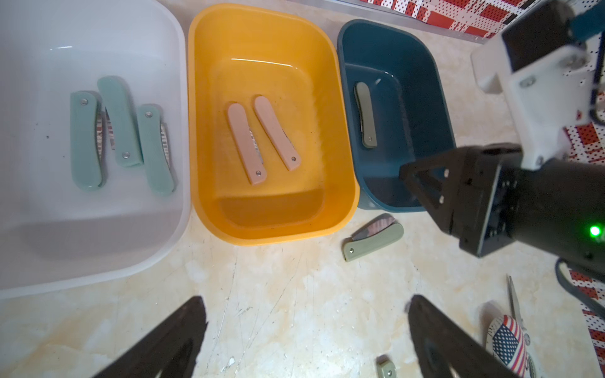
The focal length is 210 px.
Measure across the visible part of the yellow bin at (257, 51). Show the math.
Real span ≈ 16.5 cm
Opposite edges: (190, 131), (345, 111)
Apparent span = √((345 - 190)² + (131 - 111)²) = 156 px
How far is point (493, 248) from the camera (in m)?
0.145
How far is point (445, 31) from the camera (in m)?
0.479
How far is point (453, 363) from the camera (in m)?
0.068
